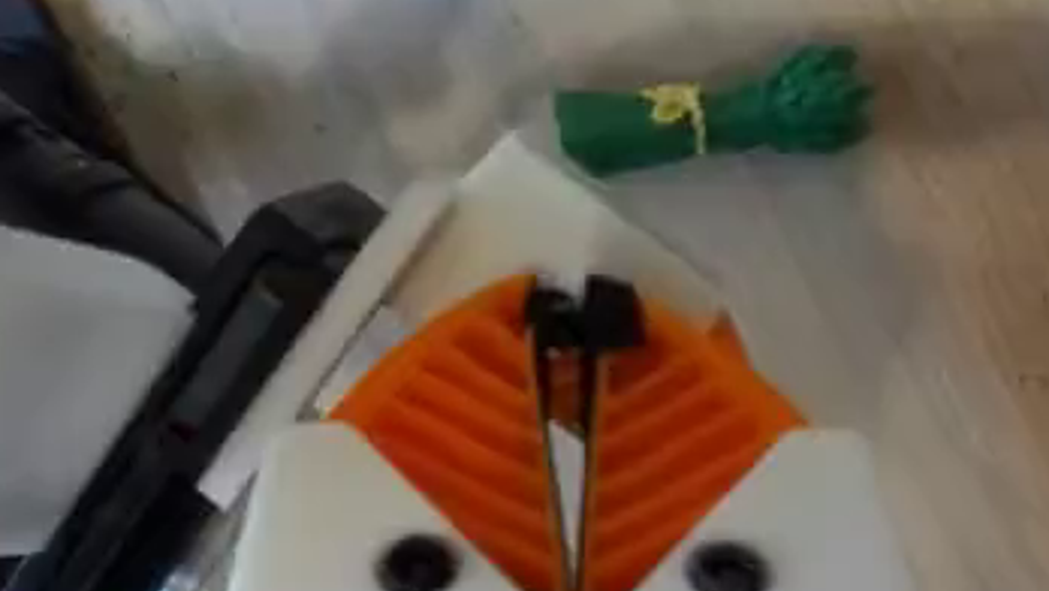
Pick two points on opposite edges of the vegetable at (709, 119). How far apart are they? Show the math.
True size ≈ 9.7 cm
Edge pixels: (562, 148), (870, 89)
Size in the image = √((870 - 562)² + (148 - 89)²) = 314 px
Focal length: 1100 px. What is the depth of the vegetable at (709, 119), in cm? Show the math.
Depth = focal length × true size / size in the image = 1100 × 9.7 / 314 = 34.0 cm
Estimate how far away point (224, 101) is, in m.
0.393
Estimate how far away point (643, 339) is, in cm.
17.4
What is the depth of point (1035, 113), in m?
0.362
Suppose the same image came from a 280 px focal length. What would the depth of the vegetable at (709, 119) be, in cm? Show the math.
Depth = focal length × true size / size in the image = 280 × 9.7 / 314 = 8.6 cm
